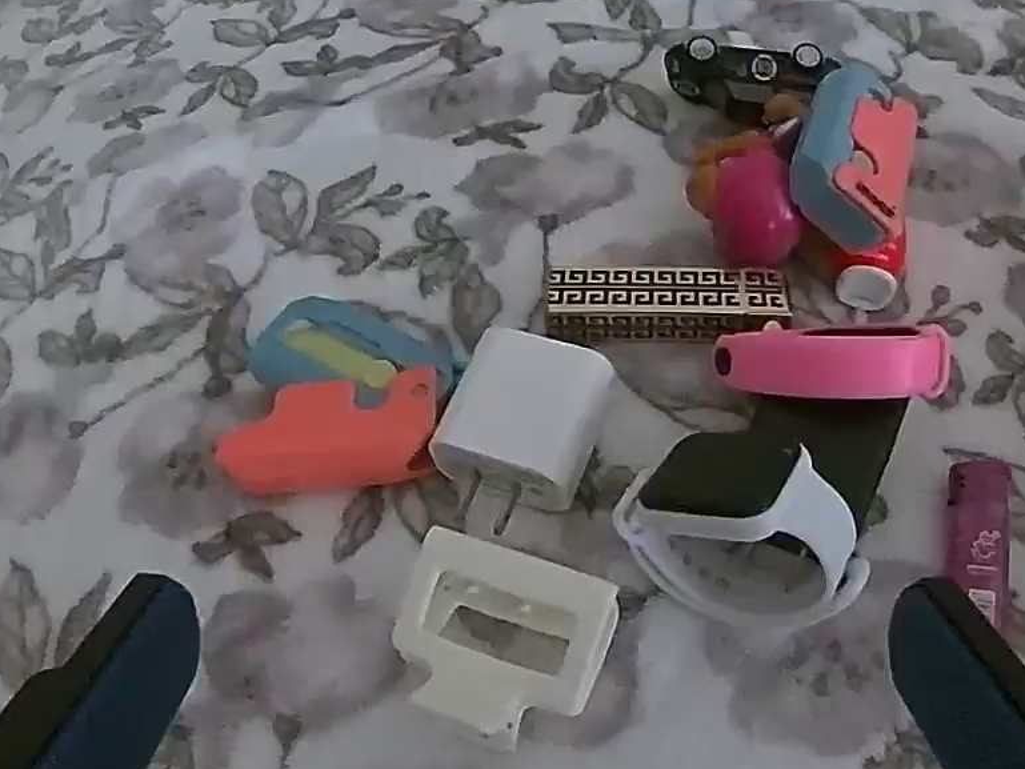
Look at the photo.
If a crop box centered on the gold patterned bar were slid until it was centered on the purple lighter, would it slide left or right?
=> right
Someone meant to say 'the left one' of the purple lighter and the white smartwatch, as the camera sees them, but said 'the right one' by mistake. Which did they intend, the purple lighter or the white smartwatch?
=> the white smartwatch
To crop this photo so the white charger block @ <524, 419> stays in but the white smartwatch is cut off, which side should I trim from, left or right?
=> right
